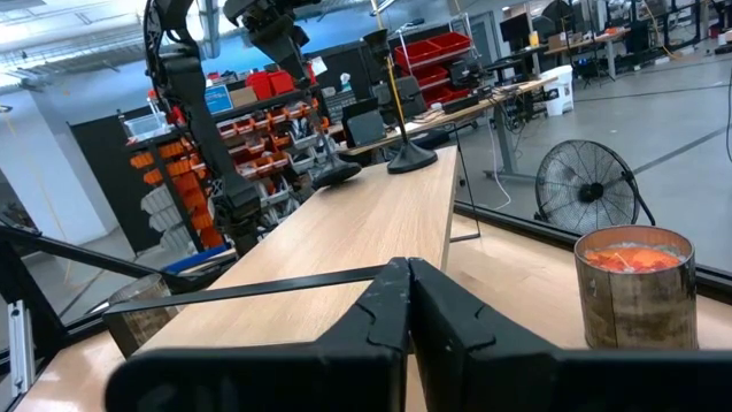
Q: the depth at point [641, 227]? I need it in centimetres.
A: Approximately 31.9 cm.
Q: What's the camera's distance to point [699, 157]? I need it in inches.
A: Looks like 101.2 in.
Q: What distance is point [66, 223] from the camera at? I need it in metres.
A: About 4.108 m.
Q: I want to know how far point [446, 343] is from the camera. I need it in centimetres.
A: The camera is 6.5 cm from point [446, 343].
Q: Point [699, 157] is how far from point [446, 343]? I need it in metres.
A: ~3.438 m
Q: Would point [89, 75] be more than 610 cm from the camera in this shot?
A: no
